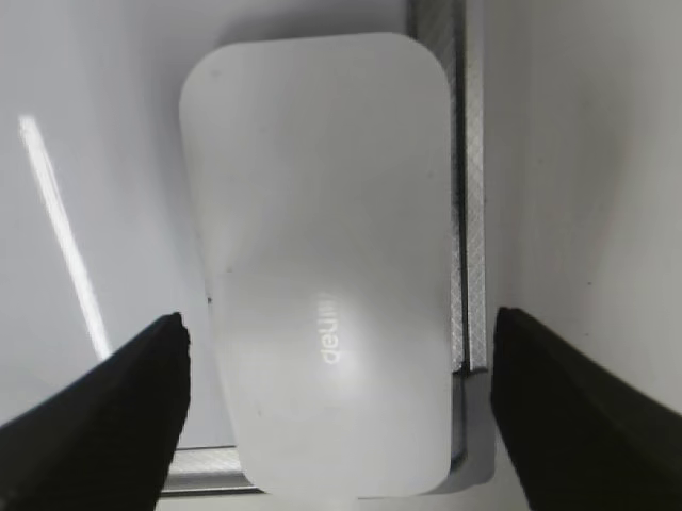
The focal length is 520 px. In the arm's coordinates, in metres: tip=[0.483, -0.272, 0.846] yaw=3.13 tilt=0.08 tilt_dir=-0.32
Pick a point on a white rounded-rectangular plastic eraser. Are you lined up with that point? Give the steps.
White rounded-rectangular plastic eraser: pixel (321, 267)
Where the gripper would land: (342, 300)
Error right in the image ≈ -0.005 m
Error up in the image ≈ 0.009 m
Image right, in the arm's axes = (cos(yaw), sin(yaw)) = (cos(3.13), sin(3.13)) = (-1.000, 0.012)
Image up, in the arm's axes = (-sin(yaw), cos(yaw)) = (-0.012, -1.000)
Move = error right × image right + error up × image up = -0.005 × (-1.000, 0.012) + 0.009 × (-0.012, -1.000) = (0.005, -0.009) m
Goal = tip + move = (0.483, -0.272) + (0.005, -0.009) = (0.488, -0.281) m
Distance to move = √(0.005² + (-0.009)²) = 0.010 m
Lined up (within 0.02 m)? 0.010 < 0.02, so yes
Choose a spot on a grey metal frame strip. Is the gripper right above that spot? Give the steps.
Grey metal frame strip: pixel (460, 214)
Where the gripper would land: (342, 300)
Error right in the image ≈ 0.036 m
Error up in the image ≈ 0.014 m
Image right, in the arm's axes = (cos(yaw), sin(yaw)) = (cos(3.13), sin(3.13)) = (-1.000, 0.012)
Image up, in the arm's axes = (-sin(yaw), cos(yaw)) = (-0.012, -1.000)
Move = error right × image right + error up × image up = 0.036 × (-1.000, 0.012) + 0.014 × (-0.012, -1.000) = (-0.036, -0.014) m
Goal = tip + move = (0.483, -0.272) + (-0.036, -0.014) = (0.447, -0.286) m
Distance to move = √((-0.036)² + (-0.014)²) = 0.039 m
Lined up (within 0.02 m)? 0.039 ≥ 0.02, so no
